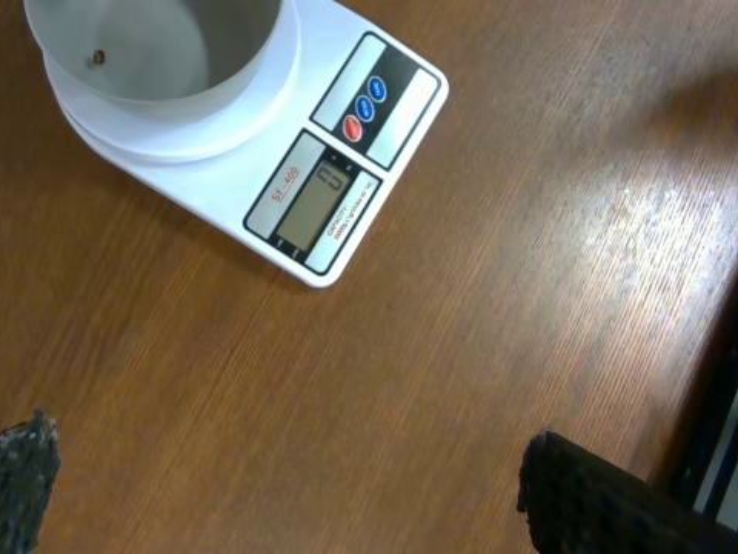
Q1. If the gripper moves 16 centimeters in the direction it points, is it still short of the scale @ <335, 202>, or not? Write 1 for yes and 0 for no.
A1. 1

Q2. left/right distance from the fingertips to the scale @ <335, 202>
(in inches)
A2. 0.9 inches to the right.

